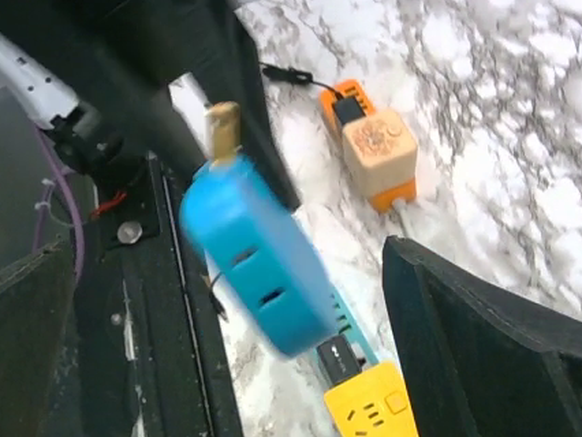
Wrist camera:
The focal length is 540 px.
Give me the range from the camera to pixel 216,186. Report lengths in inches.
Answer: 5.4 in
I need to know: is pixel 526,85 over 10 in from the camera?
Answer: Yes
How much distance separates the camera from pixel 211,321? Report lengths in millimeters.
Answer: 555 mm
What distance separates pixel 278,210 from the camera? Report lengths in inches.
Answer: 6.6 in
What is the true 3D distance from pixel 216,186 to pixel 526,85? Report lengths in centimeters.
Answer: 56.9 cm
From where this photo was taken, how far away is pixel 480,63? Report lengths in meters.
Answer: 0.636 m
